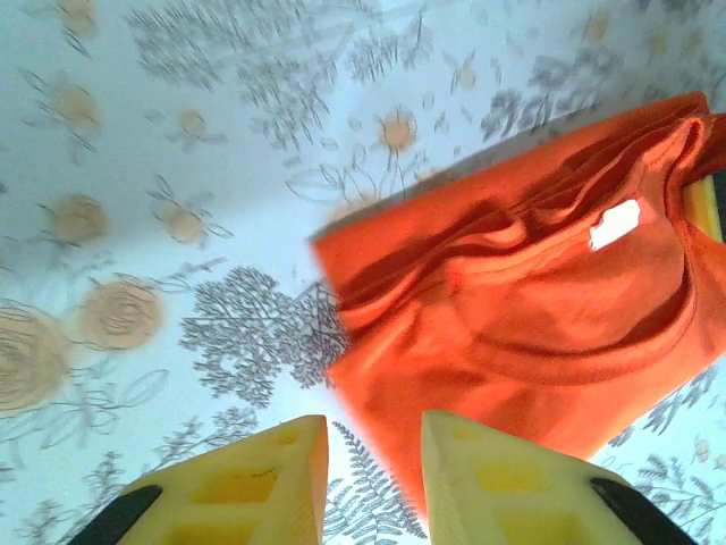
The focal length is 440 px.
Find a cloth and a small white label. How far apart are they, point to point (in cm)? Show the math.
Cloth: at (482, 311), depth ≈ 20.2 cm
Small white label: at (618, 220), depth ≈ 21.2 cm
Gap in the image plane ≈ 8.1 cm
Depth gap = 21.2 - 20.2 = 1.0 cm
Total distance = √(gap in the image plane² + depth gap²) = √(8.1² + 1.0²) = 8.2 cm
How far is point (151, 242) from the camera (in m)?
0.176
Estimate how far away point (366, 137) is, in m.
0.203
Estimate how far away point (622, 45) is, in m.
0.250
